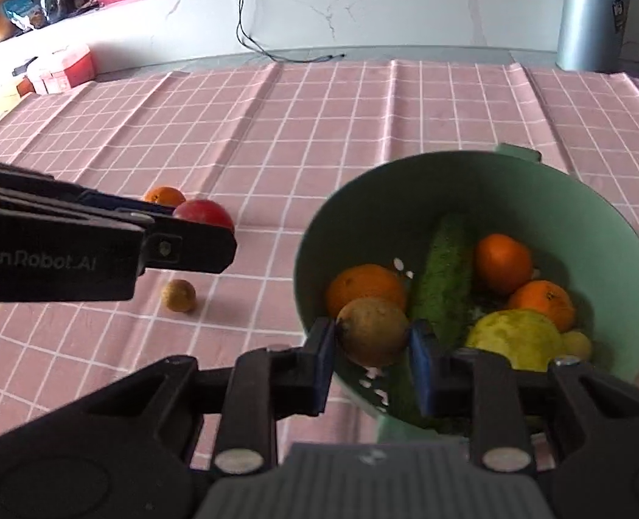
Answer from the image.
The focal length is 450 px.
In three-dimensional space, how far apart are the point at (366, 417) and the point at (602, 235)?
Just about 18.0 cm.
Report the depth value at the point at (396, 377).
Estimated at 23.0 cm.
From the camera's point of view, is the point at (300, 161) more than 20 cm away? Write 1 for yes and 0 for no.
1
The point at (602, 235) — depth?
The depth is 24.1 cm.
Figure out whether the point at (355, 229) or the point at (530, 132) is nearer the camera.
Should be the point at (355, 229).
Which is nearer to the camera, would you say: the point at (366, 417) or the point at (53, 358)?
Pretty sure it's the point at (366, 417).
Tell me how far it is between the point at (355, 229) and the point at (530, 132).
roughly 27.4 cm
